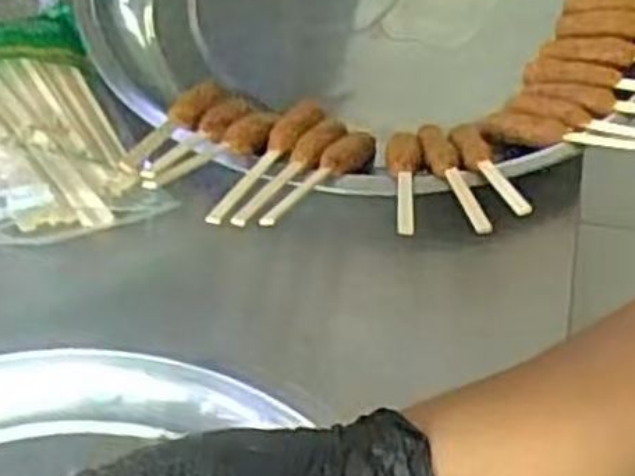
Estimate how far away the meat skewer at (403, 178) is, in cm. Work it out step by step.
Edge pixels: (403, 130), (403, 236)
Physical size: about 7.1 cm
Size in the image = 236 - 130 = 106 px
Focal length: about 980 px
Depth = focal length * physical size / size in the image = 980 * 7.1 / 106 = 65.6 cm
